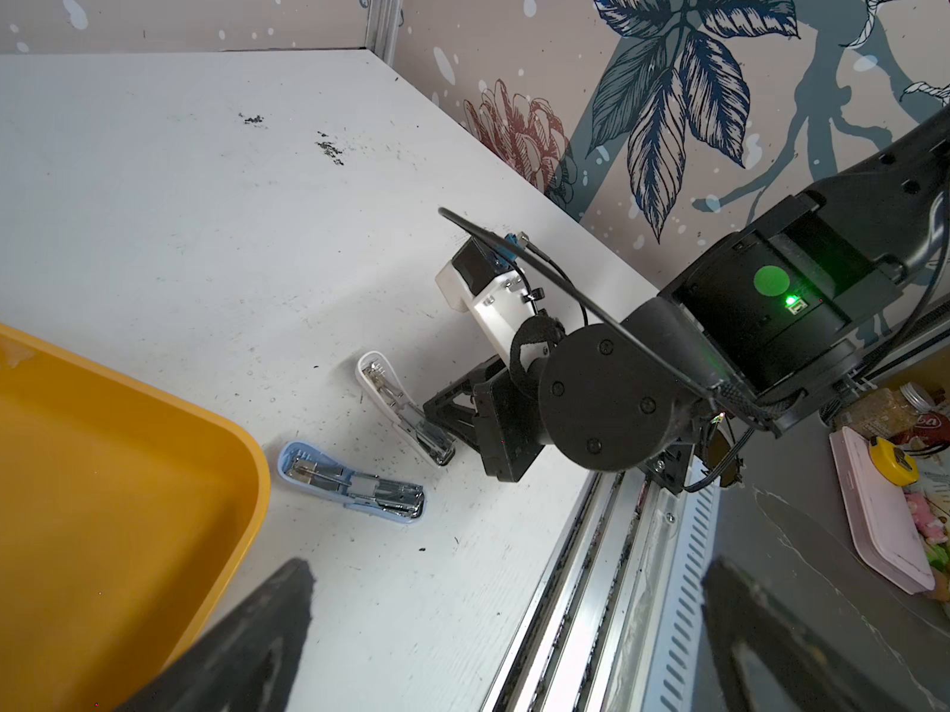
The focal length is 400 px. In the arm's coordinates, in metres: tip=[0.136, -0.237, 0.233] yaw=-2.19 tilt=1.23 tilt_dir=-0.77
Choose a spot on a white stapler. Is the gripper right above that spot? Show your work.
White stapler: at (391, 399)
Going straight down, the gripper lands at: (361, 676)
Gap right in the picture ≈ -0.017 m (as if seen from straight overhead; perspective puts the point's pixel right of the landing spot)
Gap up in the picture ≈ 0.183 m
Picture right, in the arm's axes = (cos(yaw), sin(yaw)) = (cos(-2.19), sin(-2.19)) = (-0.580, -0.814)
Picture up, in the arm's axes = (-sin(yaw), cos(yaw)) = (0.814, -0.580)
Move = gap right × picture right + gap up × picture up = -0.017 × (-0.580, -0.814) + 0.183 × (0.814, -0.580) = (0.159, -0.092) m
Target = tip + move = (0.136, -0.237) + (0.159, -0.092) = (0.295, -0.329) m
Length of the move = √(0.159² + (-0.092)²) = 0.184 m
Lined up (within 0.02 m)? 0.184 ≥ 0.02, so no
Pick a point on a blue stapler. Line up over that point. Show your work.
Blue stapler: at (352, 485)
Going straight down, the gripper lands at: (361, 676)
Gap right in the picture ≈ -0.032 m
Gap up in the picture ≈ 0.101 m
Picture right, in the arm's axes = (cos(yaw), sin(yaw)) = (cos(-2.19), sin(-2.19)) = (-0.580, -0.814)
Picture up, in the arm's axes = (-sin(yaw), cos(yaw)) = (0.814, -0.580)
Move = gap right × picture right + gap up × picture up = -0.032 × (-0.580, -0.814) + 0.101 × (0.814, -0.580) = (0.101, -0.033) m
Target = tip + move = (0.136, -0.237) + (0.101, -0.033) = (0.237, -0.270) m
Length of the move = √(0.101² + (-0.033)²) = 0.106 m
Lined up before the move (within 0.02 m)? 0.106 ≥ 0.02, so no
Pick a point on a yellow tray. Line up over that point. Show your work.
Yellow tray: at (234, 455)
Going straight down, the gripper lands at: (361, 676)
Gap right in the picture ≈ -0.106 m
Gap up in the picture ≈ 0.097 m
Picture right, in the arm's axes = (cos(yaw), sin(yaw)) = (cos(-2.19), sin(-2.19)) = (-0.580, -0.814)
Picture up, in the arm's axes = (-sin(yaw), cos(yaw)) = (0.814, -0.580)
Move = gap right × picture right + gap up × picture up = -0.106 × (-0.580, -0.814) + 0.097 × (0.814, -0.580) = (0.140, 0.030) m
Target = tip + move = (0.136, -0.237) + (0.140, 0.030) = (0.276, -0.207) m
Length of the move = √(0.140² + 0.030²) = 0.143 m
Lined up before the move (within 0.02 m)? 0.143 ≥ 0.02, so no
